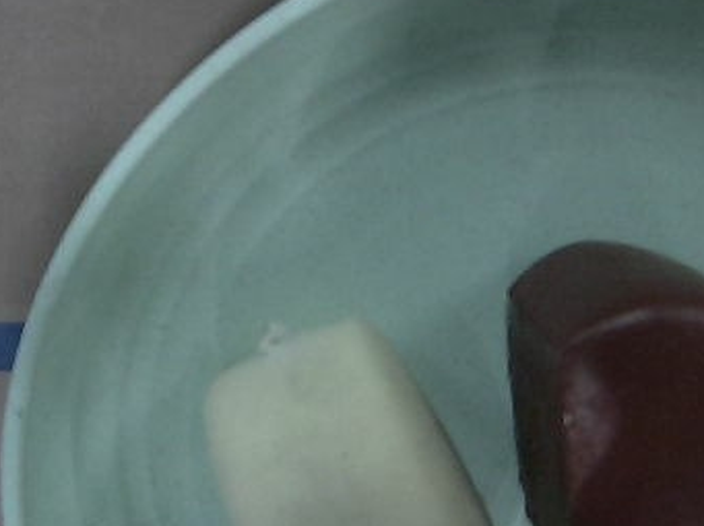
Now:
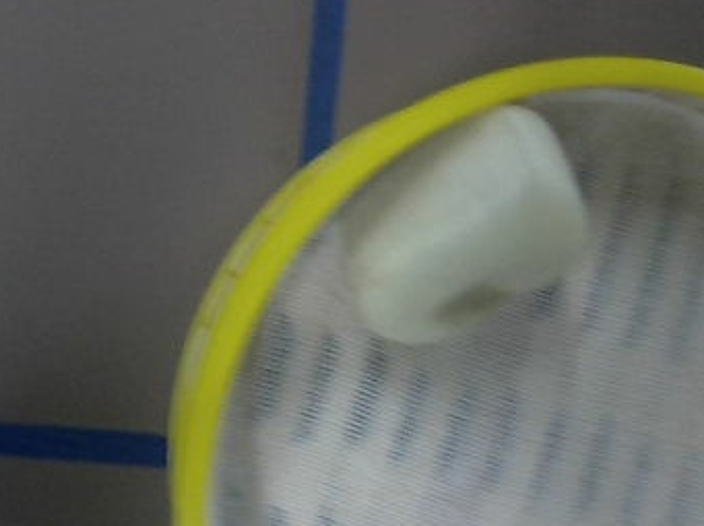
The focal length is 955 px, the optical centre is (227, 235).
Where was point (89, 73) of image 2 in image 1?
out of view
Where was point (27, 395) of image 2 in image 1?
out of view
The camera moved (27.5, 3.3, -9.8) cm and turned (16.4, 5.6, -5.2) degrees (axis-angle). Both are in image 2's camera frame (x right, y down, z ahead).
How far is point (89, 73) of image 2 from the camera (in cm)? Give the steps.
Match in image 1: out of view, so can't triangulate
Estimated depth ≈ 28.6 cm
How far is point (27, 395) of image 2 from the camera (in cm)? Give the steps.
Match in image 1: out of view, so can't triangulate
Estimated depth ≈ 28.6 cm
